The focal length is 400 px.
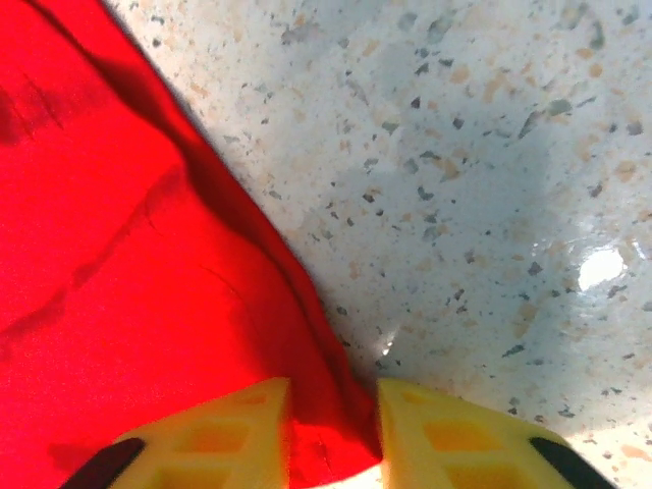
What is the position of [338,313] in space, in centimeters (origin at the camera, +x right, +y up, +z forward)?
(0.2, -1.4, 8.8)

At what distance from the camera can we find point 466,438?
0.235 ft

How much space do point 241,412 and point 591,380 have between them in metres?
0.067

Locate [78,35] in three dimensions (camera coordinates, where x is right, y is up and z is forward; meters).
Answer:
(-0.050, 0.043, 0.079)

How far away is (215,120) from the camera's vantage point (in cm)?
7.9

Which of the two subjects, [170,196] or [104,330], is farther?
[104,330]

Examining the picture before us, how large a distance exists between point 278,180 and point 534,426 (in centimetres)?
6.4

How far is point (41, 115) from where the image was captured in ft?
0.284

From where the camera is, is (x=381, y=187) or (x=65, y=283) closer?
(x=381, y=187)

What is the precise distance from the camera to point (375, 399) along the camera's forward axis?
9.3 cm

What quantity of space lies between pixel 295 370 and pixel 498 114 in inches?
2.63

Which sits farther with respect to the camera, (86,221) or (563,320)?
(86,221)

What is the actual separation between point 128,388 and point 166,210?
0.189ft

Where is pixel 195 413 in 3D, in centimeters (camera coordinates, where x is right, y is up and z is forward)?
(-2.4, -3.0, 7.2)

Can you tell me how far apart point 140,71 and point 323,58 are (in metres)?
0.038

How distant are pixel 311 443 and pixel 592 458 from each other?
61mm

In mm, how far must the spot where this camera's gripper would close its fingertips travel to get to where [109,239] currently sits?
65

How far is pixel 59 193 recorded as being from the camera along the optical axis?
9.4cm

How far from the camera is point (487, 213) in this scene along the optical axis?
0.234 ft

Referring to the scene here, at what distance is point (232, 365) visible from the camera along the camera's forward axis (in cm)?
9.8

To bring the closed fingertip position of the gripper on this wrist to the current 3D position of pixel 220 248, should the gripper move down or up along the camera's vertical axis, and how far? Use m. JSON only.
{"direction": "up", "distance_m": 0.035}

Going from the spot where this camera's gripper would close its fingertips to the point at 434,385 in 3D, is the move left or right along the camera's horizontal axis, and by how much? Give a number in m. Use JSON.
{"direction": "right", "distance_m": 0.022}

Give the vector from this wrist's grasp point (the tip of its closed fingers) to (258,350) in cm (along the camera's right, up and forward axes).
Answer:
(-1.8, 1.1, 0.0)

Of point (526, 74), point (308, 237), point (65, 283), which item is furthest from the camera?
point (65, 283)

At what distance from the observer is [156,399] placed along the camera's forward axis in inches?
4.32

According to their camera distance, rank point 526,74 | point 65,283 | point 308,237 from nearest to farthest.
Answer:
point 526,74 < point 308,237 < point 65,283

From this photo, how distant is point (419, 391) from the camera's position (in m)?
0.081
